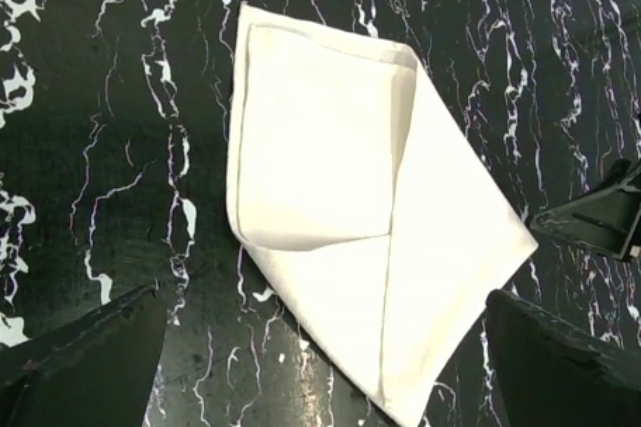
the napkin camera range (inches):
18
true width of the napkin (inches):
13
